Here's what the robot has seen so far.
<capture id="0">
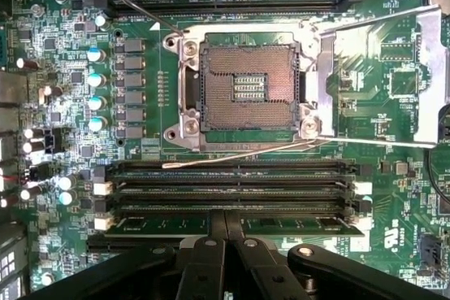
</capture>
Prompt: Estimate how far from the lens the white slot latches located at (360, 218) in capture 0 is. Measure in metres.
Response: 0.178

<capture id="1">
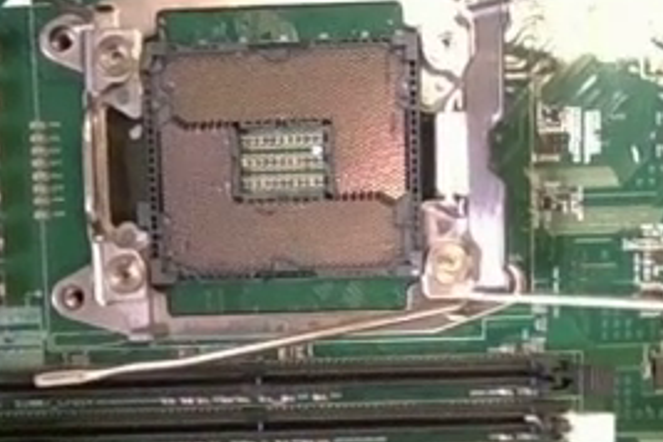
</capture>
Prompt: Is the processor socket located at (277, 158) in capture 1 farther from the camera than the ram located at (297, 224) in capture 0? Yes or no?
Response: yes

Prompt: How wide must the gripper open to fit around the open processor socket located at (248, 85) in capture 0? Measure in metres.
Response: 0.059

